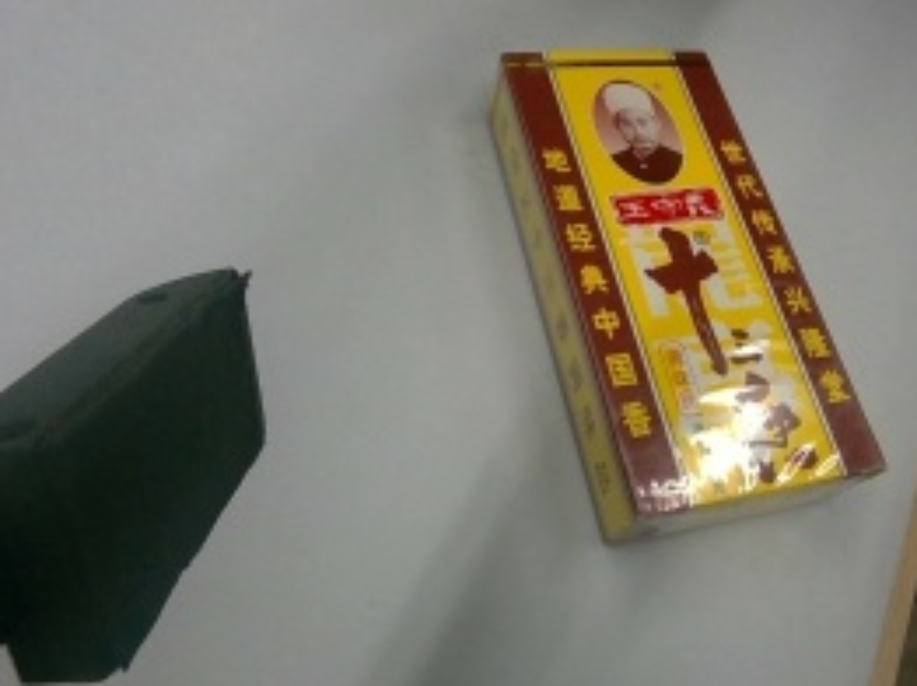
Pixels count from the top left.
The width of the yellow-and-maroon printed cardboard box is 0.063 m.
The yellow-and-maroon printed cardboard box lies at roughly 0.160 m from the camera.
